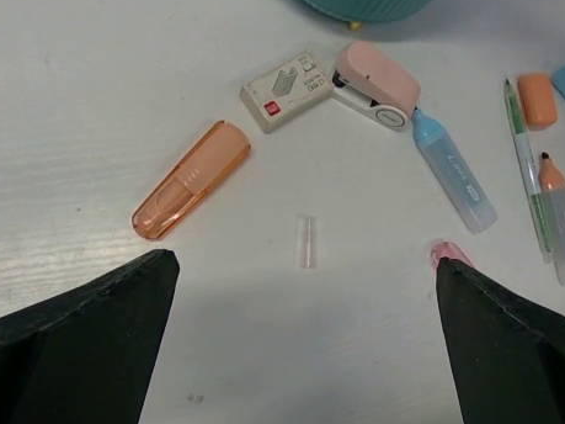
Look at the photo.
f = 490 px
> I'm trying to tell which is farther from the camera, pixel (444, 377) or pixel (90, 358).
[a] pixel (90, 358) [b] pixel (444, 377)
b
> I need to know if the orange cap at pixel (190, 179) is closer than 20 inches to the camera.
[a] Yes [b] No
a
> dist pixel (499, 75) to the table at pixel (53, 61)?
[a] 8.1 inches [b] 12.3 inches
b
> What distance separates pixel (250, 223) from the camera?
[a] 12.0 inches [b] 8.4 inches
a
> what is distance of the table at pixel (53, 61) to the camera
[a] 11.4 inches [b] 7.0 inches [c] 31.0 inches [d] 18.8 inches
a
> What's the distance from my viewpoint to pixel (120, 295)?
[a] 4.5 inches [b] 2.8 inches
a
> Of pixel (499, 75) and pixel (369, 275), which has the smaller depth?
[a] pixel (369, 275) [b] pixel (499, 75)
a
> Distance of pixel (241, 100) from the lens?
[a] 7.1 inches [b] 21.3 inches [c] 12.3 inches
c
